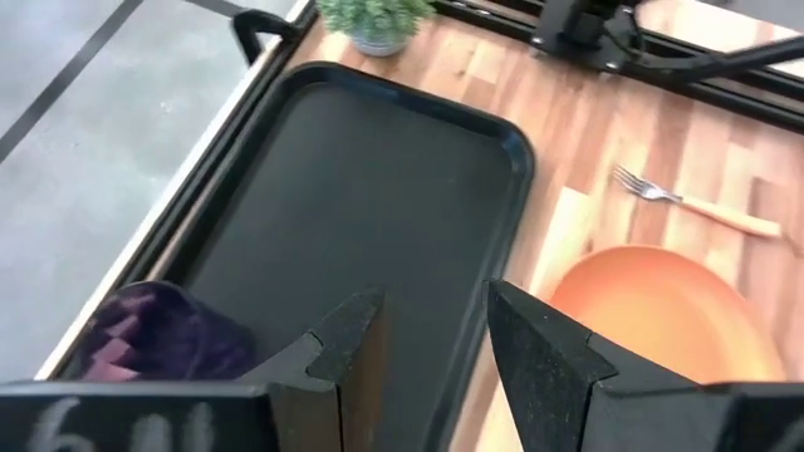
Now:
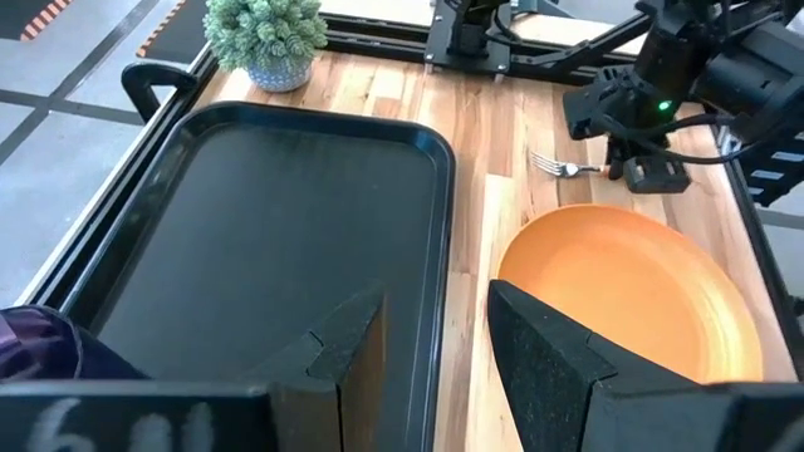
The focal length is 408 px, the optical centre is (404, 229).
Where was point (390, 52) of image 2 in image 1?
[497, 25]
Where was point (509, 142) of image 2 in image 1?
[596, 155]
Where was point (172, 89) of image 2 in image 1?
[275, 37]
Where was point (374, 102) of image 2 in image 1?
[469, 82]
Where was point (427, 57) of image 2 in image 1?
[535, 39]
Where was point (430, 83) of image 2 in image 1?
[531, 69]
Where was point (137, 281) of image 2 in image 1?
[231, 231]
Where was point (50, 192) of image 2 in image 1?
[151, 74]
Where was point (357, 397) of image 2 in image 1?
on the gripper
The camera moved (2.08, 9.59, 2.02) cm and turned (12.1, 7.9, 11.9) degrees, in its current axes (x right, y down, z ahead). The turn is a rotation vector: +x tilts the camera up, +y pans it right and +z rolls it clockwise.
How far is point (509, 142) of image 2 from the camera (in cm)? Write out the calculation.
Match in image 1: (596, 155)
Lens distortion: small
Without the rotation = (596, 155) rotated by (-12.1, -7.9, -11.9) degrees = (519, 213)
Disparity in y = 213 - 142 = 71 px
Pixels from centre = 213 - 229 = -16 px
Depth = (focal length × move down - pixels from centre × move ahead) / disparity = (408 × 9.59 - (-16) × 2.02) / 71 = (3912.72 - (-32.32)) / 71 = 3945.04 / 71 = 55.6 cm
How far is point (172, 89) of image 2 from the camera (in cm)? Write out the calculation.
Match in image 1: (275, 37)
Lens distortion: small
Without the rotation = (275, 37) rotated by (-12.1, -7.9, -11.9) degrees = (193, 161)
Disparity in y = 161 - 89 = 72 px
Pixels from centre = 161 - 229 = -68 px
Depth = (focal length × move down - pixels from centre × move ahead) / disparity = (408 × 9.59 - (-68) × 2.02) / 72 = (3912.72 - (-137.36)) / 72 = 4050.08 / 72 = 56.3 cm
